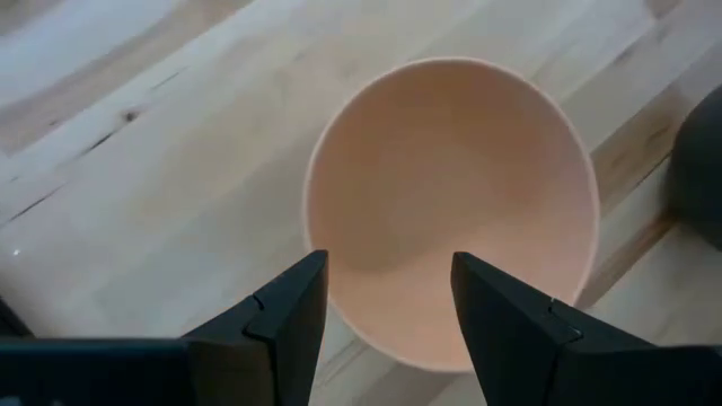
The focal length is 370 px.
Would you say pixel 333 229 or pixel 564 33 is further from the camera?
pixel 564 33

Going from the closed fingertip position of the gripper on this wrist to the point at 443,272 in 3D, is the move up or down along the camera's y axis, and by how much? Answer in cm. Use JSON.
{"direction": "down", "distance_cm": 2.4}

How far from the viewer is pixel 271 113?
0.764ft

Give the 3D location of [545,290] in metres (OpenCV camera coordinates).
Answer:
(0.099, 0.046, 0.198)

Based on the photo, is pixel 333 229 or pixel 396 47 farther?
pixel 396 47

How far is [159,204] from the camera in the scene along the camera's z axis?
222 mm

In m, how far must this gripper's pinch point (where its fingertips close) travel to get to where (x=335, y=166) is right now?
0.092

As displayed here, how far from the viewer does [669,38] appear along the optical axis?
281 mm

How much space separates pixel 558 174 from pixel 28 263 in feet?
1.005

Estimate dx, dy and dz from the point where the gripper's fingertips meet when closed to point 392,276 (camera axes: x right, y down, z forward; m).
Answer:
(0.008, 0.025, 0.117)

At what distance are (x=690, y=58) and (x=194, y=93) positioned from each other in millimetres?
370

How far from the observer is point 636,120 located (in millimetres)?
276

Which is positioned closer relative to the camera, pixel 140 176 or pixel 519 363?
pixel 519 363

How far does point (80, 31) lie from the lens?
21.6 cm

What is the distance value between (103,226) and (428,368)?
20.2cm

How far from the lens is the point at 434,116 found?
0.692 ft

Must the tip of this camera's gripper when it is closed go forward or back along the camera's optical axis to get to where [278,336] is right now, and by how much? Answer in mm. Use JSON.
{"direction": "back", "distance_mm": 49}

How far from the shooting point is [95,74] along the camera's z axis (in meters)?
0.217

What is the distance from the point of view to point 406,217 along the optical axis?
23.8 cm

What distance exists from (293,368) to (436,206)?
0.615 feet

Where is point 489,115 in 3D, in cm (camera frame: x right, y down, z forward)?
(7.0, -5.1, 20.3)

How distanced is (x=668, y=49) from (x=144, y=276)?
409mm

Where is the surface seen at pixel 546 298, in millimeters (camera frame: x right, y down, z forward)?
(38, 19, 76)

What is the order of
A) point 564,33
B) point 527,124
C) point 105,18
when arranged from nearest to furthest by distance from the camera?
1. point 527,124
2. point 105,18
3. point 564,33

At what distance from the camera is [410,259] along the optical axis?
0.235 meters

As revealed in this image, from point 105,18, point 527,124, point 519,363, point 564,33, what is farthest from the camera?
point 564,33

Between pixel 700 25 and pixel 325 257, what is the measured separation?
367mm
